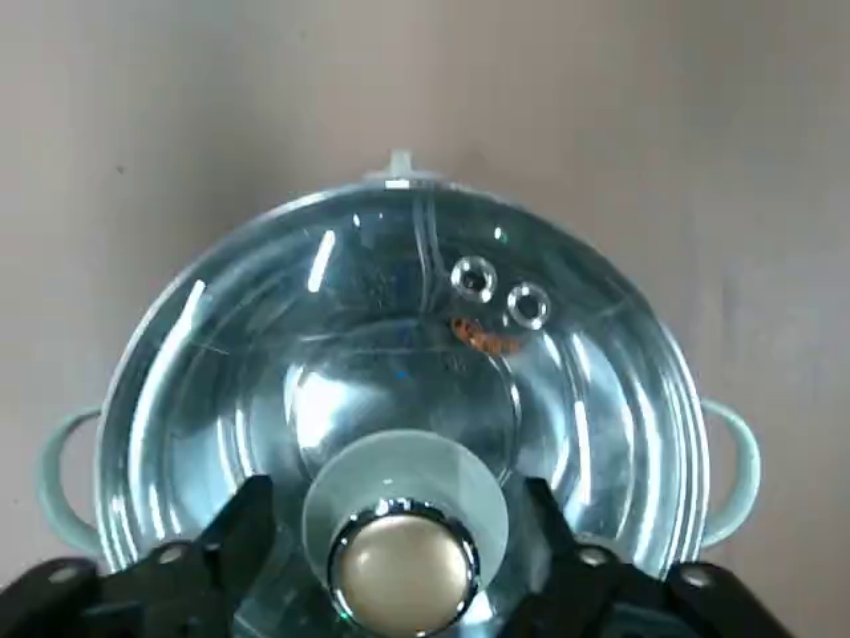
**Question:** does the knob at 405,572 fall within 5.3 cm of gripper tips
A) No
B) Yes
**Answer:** B

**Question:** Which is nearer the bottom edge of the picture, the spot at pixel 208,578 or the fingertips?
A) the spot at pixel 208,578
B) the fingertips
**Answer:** A

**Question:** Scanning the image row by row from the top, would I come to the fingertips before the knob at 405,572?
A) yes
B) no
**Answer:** A

